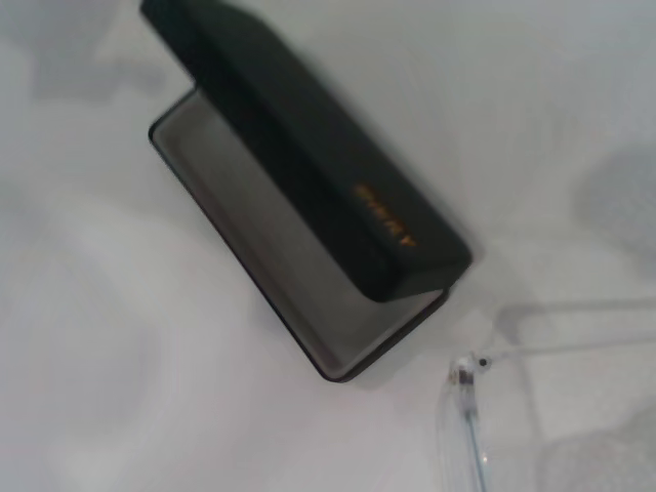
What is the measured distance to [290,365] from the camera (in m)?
0.290

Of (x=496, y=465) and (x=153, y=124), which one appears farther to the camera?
(x=153, y=124)

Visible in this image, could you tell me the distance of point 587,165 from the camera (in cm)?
27.2

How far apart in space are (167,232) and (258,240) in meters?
0.054

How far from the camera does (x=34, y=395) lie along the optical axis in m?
0.322

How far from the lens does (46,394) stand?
0.320 meters

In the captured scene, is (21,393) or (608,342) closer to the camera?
(608,342)

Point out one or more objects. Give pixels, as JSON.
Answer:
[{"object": "glasses", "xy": [468, 381]}, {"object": "case", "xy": [309, 155]}]

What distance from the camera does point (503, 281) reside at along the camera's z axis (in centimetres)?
27.0

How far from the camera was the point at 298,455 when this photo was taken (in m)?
0.277

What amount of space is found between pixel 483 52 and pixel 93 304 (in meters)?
0.234

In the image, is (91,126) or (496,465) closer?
(496,465)

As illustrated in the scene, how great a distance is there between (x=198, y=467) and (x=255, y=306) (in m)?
0.078

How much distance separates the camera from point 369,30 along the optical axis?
1.036 ft

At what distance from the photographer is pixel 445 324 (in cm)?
27.3

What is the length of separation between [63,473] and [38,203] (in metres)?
0.147

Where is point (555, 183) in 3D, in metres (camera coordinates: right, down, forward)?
(0.096, -0.028, 0.274)

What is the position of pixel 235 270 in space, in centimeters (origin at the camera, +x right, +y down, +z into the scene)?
(-5.0, 1.1, 30.9)
